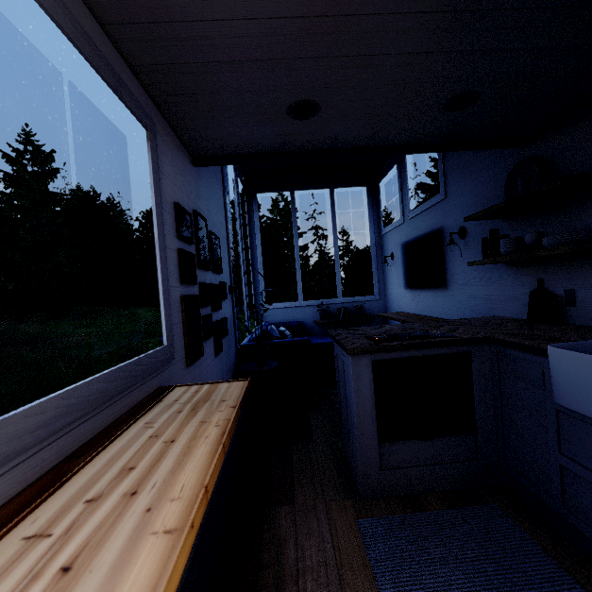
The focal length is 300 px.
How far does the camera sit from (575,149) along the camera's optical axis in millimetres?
2126

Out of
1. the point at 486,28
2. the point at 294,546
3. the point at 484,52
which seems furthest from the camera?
the point at 294,546

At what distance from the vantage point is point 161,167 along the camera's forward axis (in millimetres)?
1760

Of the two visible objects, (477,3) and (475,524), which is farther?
(475,524)

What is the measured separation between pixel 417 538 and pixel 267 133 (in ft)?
8.89

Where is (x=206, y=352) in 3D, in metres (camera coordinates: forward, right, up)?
(2.39, -0.71, -0.45)

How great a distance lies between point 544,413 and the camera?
1.70 meters

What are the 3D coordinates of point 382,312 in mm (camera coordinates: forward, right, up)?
(6425, 1851, -342)

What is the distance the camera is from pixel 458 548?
164 cm

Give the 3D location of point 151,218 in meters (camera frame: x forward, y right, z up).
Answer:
(50.22, -23.95, 12.84)

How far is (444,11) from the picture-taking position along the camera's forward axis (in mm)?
1262

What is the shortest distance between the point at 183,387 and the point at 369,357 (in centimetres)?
120

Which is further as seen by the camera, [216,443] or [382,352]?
[382,352]

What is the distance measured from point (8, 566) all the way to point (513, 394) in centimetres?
236

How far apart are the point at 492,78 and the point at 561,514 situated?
2.45m

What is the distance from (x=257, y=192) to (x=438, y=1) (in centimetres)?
534

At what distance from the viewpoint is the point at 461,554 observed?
160cm

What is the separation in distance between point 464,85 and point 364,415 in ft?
7.02

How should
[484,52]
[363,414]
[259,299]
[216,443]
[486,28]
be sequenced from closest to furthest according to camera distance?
[216,443] → [486,28] → [484,52] → [363,414] → [259,299]

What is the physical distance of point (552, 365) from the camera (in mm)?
1542

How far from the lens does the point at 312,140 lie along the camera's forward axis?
2267 mm

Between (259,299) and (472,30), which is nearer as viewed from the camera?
(472,30)

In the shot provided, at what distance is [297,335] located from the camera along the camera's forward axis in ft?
20.3
